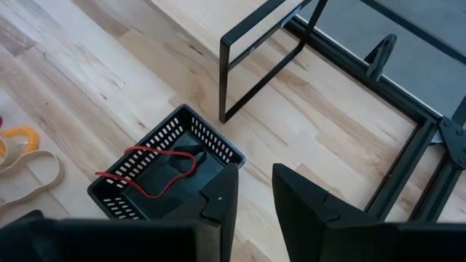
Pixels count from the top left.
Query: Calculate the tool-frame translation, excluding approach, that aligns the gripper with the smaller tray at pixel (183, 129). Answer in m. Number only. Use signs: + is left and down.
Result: (0.083, 0.061)
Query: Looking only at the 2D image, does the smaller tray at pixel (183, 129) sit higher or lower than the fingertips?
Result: higher
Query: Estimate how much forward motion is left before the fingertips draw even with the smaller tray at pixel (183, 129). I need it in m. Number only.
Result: 0.225
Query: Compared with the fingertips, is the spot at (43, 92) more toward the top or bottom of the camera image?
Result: top
